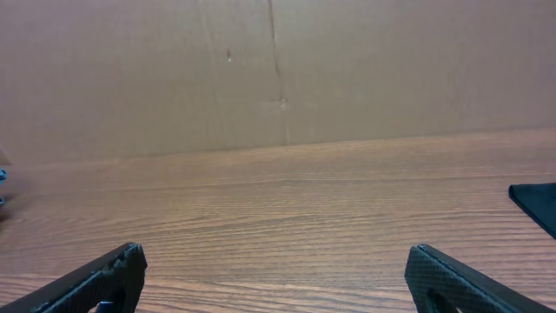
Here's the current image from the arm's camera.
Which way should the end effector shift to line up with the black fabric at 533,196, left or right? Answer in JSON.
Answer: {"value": "right"}
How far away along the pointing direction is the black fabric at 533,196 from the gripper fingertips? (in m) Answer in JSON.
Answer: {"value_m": 0.239}
